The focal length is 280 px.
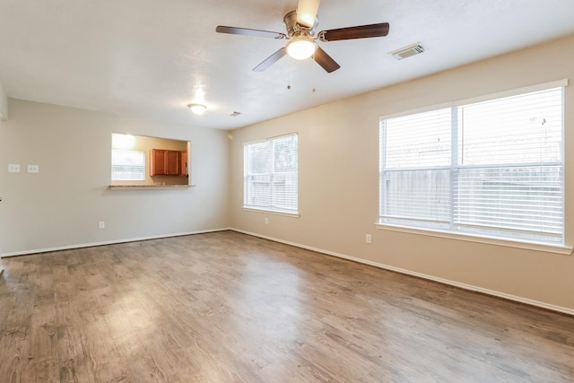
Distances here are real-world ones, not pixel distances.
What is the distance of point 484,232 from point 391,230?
1020 mm

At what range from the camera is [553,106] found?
2537 mm

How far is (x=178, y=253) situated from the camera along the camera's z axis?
455 cm

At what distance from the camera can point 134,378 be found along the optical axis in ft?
5.33

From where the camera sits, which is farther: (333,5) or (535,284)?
(535,284)

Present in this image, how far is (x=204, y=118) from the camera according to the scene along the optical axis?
18.2ft

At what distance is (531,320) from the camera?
2334 millimetres

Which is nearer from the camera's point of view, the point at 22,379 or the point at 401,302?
the point at 22,379

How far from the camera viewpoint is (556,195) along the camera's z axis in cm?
253

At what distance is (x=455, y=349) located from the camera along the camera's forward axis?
6.35 feet

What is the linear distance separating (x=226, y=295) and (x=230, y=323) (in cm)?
59

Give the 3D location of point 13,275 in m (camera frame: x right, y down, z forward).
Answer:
(-3.36, 1.03, 3.39)

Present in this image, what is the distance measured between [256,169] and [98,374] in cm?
474

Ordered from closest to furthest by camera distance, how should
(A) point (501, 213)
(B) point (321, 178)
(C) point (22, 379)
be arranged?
(C) point (22, 379), (A) point (501, 213), (B) point (321, 178)

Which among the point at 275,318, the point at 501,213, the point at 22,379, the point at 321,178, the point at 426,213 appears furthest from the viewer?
the point at 321,178

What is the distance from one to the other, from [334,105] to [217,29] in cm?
279

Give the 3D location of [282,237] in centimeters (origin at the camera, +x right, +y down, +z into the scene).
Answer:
(-8, 89, 538)

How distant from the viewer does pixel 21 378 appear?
5.33ft

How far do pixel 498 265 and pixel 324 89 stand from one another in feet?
9.43

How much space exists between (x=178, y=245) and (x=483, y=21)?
518 centimetres

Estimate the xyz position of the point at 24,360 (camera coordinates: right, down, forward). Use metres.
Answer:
(-1.69, 1.09, 1.79)

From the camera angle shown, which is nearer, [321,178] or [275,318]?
[275,318]

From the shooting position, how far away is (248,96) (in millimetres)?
4094
